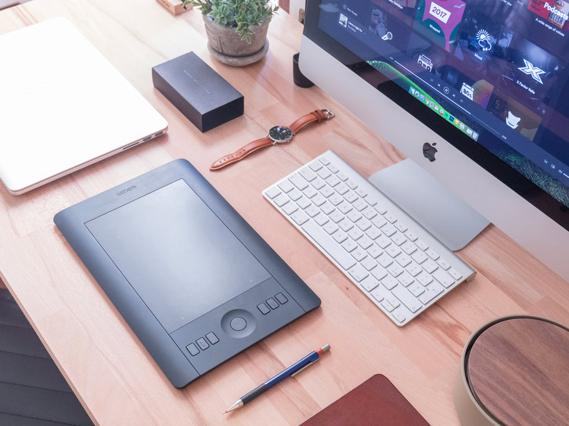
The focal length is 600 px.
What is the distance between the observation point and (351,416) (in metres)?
0.73

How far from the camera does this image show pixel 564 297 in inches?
34.3

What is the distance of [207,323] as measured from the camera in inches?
31.0

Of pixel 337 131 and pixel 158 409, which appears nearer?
pixel 158 409

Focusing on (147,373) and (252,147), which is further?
(252,147)

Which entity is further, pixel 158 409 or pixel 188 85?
pixel 188 85

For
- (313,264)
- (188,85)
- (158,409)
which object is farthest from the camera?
(188,85)

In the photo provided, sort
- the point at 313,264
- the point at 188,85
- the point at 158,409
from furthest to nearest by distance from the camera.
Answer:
the point at 188,85, the point at 313,264, the point at 158,409

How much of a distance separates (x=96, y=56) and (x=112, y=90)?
0.38 feet

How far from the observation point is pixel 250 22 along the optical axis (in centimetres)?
111

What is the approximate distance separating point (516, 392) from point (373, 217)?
343 millimetres

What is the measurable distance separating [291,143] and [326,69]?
0.14 m

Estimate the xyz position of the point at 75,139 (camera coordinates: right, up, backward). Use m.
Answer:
(-0.35, 0.12, -0.99)

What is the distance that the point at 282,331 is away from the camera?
81 cm

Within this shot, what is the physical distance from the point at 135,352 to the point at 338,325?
0.27 metres

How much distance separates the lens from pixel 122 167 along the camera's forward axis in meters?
0.99

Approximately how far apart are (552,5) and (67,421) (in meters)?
0.92

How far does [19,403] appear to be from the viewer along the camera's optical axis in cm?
99

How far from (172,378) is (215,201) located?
296 mm

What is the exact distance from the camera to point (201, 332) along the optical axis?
0.78m

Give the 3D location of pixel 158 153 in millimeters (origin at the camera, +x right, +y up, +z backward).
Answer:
(-214, 101, -1020)

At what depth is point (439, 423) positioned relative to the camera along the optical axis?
0.73m

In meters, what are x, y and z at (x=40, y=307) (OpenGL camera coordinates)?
(-0.33, -0.13, -0.81)
